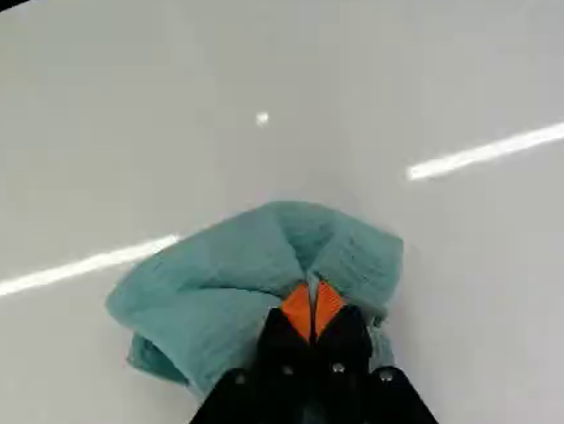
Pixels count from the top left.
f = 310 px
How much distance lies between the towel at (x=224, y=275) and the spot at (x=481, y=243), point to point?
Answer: 6.9 in
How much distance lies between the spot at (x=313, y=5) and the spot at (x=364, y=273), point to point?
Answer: 10.6 in
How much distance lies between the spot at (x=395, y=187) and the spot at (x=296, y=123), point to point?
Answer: 3.9 in
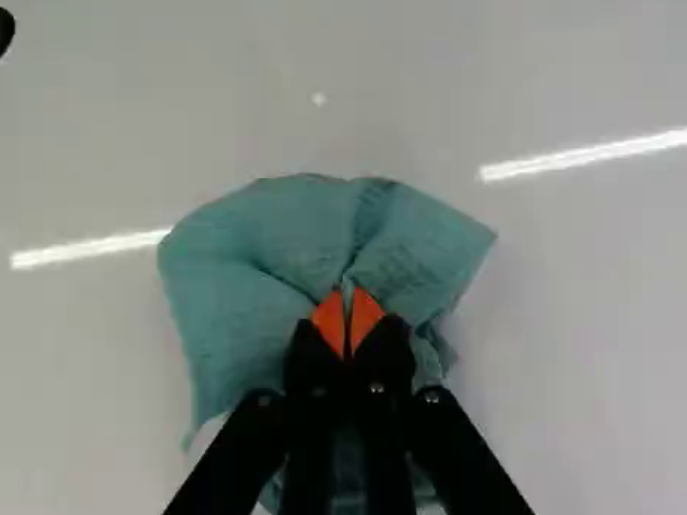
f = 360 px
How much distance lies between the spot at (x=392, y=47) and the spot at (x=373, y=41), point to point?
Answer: 0.6 in
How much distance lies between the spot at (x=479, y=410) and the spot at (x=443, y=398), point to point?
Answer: 3.6 in
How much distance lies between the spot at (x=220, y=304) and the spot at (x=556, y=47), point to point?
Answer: 11.4 in
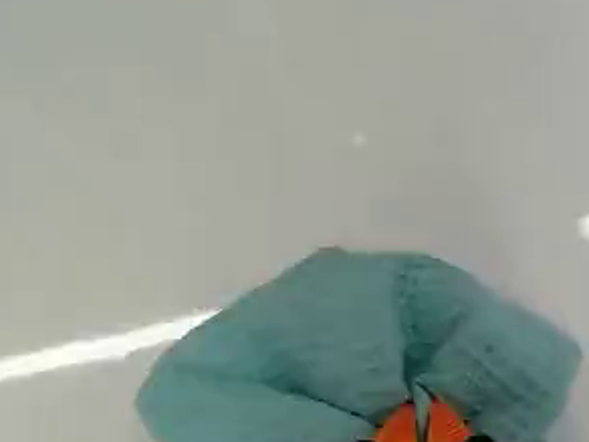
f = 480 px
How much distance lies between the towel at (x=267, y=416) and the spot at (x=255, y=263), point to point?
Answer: 3.8 in
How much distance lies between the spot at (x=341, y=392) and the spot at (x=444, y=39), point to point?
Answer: 8.3 in
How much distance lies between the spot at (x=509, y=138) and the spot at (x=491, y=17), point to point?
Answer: 3.1 in
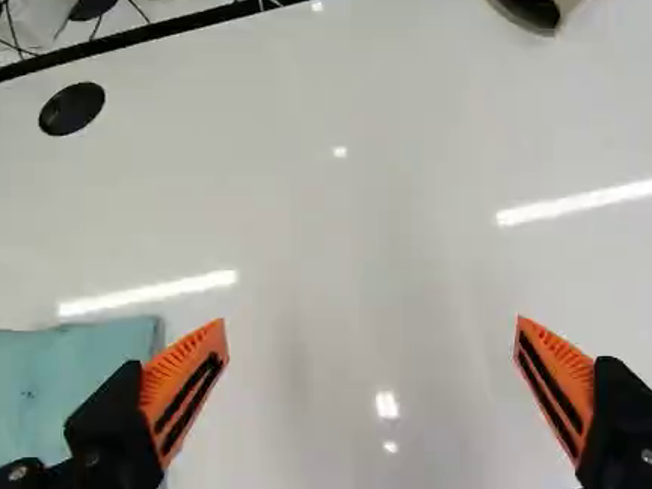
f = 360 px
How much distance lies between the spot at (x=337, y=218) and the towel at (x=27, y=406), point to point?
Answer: 10.9 in
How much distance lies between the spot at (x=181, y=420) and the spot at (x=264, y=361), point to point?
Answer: 5.8 in
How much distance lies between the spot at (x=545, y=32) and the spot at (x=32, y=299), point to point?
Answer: 23.3 in
